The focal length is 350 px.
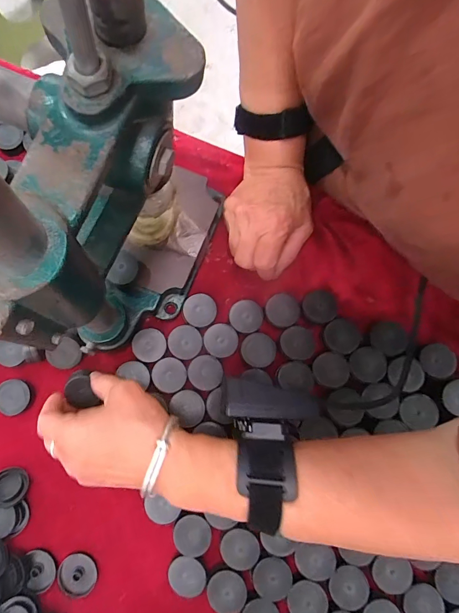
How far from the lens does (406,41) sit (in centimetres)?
19.5

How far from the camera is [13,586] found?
0.257 m

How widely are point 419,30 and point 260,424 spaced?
0.771ft

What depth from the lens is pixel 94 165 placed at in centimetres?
14.2

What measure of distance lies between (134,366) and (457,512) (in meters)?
0.241

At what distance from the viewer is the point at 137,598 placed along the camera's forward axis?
28.4 cm

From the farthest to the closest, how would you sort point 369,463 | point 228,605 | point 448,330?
1. point 448,330
2. point 228,605
3. point 369,463

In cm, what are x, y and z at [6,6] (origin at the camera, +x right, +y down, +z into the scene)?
(-93.9, -124.3, 132.8)

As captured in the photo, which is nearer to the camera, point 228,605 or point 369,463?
point 369,463

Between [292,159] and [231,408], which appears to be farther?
[292,159]

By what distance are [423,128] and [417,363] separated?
215 mm

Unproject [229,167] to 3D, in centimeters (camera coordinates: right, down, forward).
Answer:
(-0.7, -14.9, 38.5)

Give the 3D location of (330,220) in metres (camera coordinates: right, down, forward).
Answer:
(0.097, -0.088, 0.386)

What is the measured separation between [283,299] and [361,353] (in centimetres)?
8.7

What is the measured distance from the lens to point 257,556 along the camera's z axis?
0.970 ft

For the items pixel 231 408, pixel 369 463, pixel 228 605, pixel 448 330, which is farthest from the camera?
pixel 448 330

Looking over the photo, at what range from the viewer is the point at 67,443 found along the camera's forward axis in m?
0.221

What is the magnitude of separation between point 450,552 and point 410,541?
2.0 centimetres

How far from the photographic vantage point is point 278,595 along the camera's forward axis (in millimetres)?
292

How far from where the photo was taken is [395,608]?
0.306m

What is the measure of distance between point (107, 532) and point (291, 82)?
0.424 meters

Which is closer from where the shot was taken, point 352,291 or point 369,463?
point 369,463

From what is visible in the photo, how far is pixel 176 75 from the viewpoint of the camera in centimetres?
14.6
